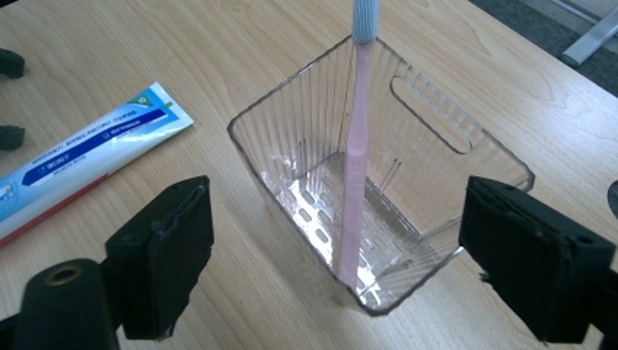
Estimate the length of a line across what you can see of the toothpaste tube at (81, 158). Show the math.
Physical size: about 4.0 cm
Edge pixels: (69, 138), (96, 182)
Size in the image = sqrt((96 - 69)^2 + (182 - 138)^2) = 52 px
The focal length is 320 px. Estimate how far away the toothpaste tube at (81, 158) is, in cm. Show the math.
Distance from the camera = focal length * physical size / size in the image = 320 * 4.0 / 52 = 24.6 cm
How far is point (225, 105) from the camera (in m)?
0.287
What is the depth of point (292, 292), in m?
0.221
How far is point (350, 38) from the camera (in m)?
0.165
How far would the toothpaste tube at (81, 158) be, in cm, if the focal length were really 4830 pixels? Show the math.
Distance from the camera = focal length * physical size / size in the image = 4830 * 4.0 / 52 = 371.5 cm
